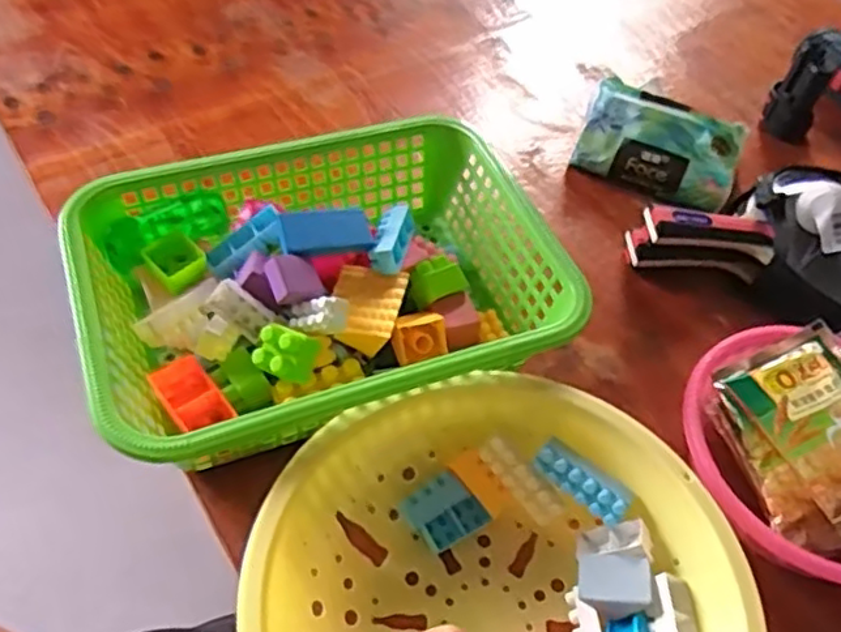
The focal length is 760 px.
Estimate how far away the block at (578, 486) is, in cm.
44.6
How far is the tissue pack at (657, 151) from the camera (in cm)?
65.8
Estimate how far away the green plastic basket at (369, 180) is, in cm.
51.1
